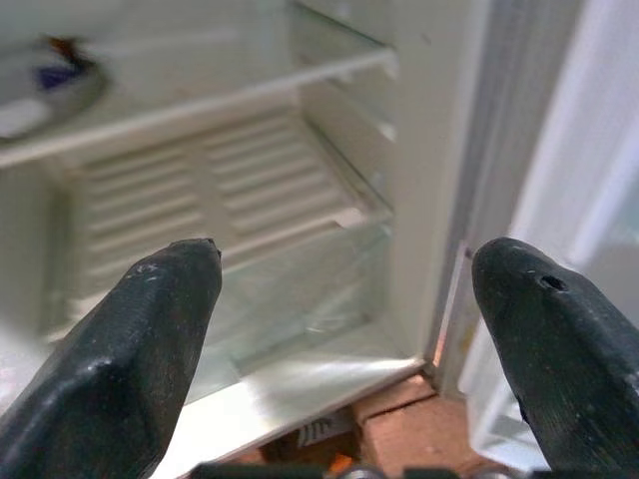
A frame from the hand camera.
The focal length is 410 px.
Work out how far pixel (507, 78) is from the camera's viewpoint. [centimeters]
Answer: 26.1 centimeters
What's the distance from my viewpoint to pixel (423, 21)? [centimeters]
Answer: 31.5 centimeters
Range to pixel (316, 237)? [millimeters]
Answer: 455 millimeters
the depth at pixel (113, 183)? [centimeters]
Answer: 51.8 centimeters
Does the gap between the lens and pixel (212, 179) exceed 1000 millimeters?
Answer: No
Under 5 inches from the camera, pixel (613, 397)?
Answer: Yes
